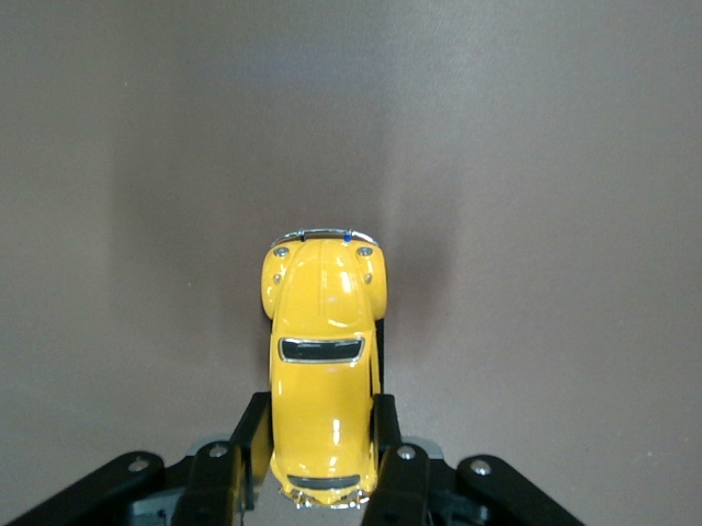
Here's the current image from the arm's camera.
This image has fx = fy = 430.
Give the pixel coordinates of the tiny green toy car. I don't see the tiny green toy car anywhere in the frame.
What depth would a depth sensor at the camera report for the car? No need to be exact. 0.14 m
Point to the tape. I can't see the tape here.
